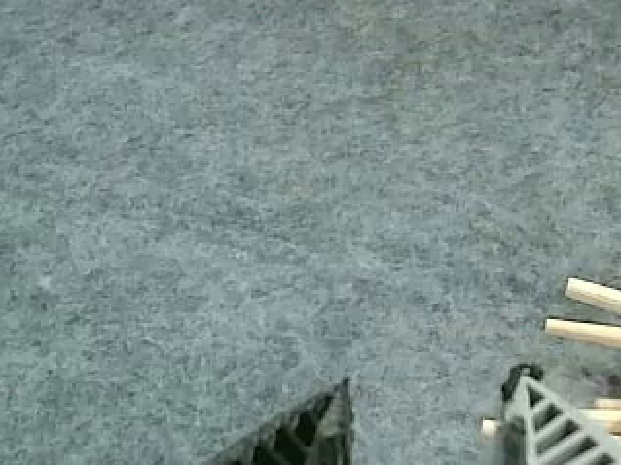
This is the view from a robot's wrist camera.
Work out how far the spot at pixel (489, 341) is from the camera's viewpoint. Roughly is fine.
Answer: I'd say 0.22 meters.
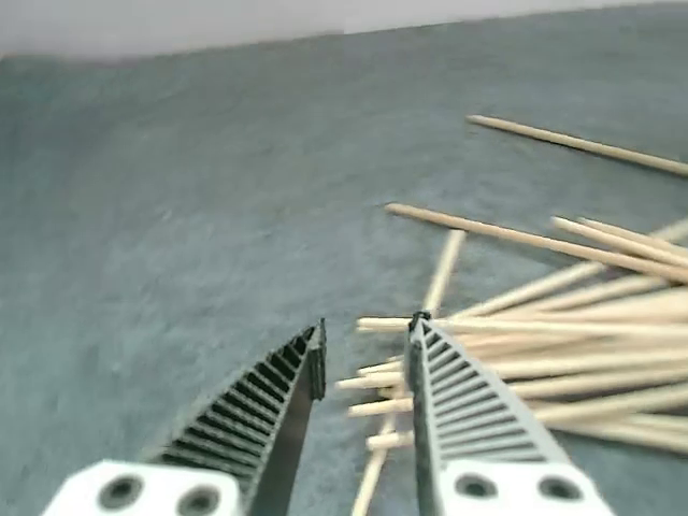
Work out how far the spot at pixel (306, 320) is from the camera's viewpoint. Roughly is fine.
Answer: I'd say 0.25 meters.
